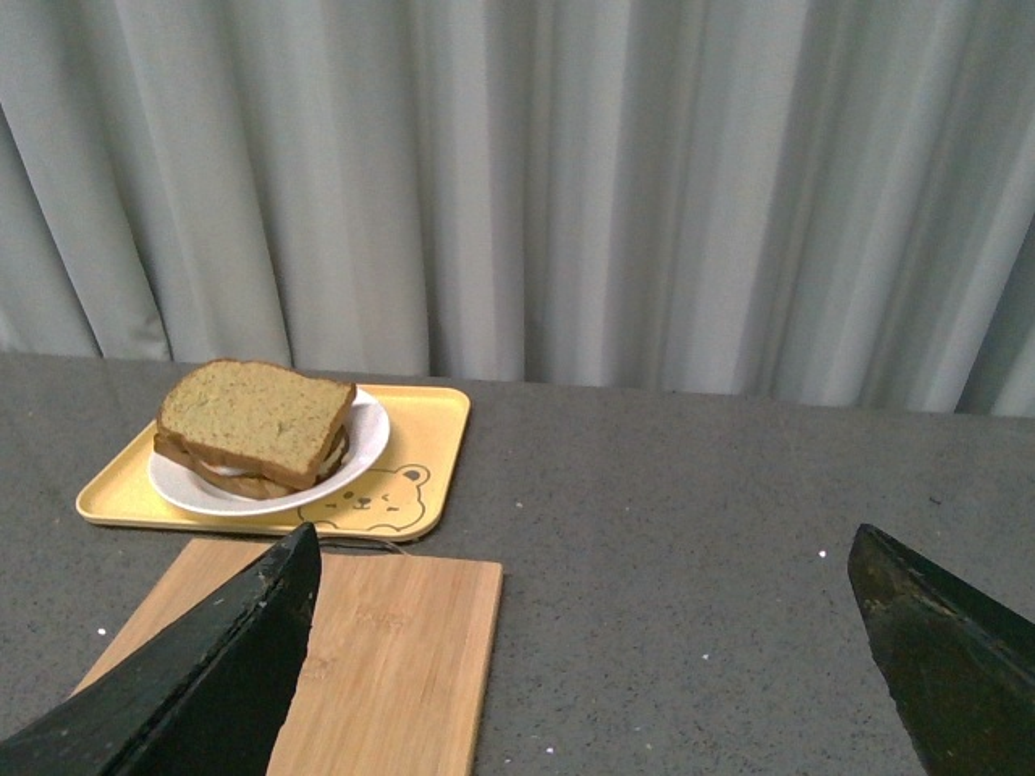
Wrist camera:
Prompt: How far does the yellow bear-printed tray lie from the point of view of this shot in cm?
Response: 54.8

Prompt: How far is the cutting board from me, looking through this camera in cm?
Response: 36.8

Prompt: How far is the cutting board seen at (390, 691) away from the yellow bear-printed tray seen at (393, 501) in cm?
Response: 20.0

Prompt: Before I go further, how long is the bread slice seen at (261, 419) in cm?
Response: 14.3

